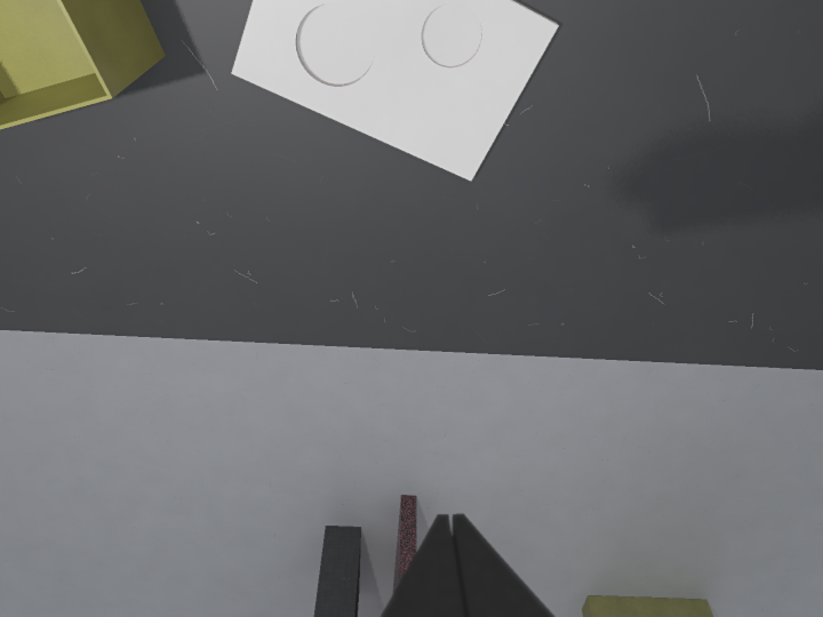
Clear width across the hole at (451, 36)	1 inch
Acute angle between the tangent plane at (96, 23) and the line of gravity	0 deg
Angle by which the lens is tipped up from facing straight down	35 deg
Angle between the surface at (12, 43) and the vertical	90 deg
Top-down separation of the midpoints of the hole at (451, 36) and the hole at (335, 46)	2 inches
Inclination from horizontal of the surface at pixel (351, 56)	0 deg
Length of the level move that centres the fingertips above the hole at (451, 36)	2 inches
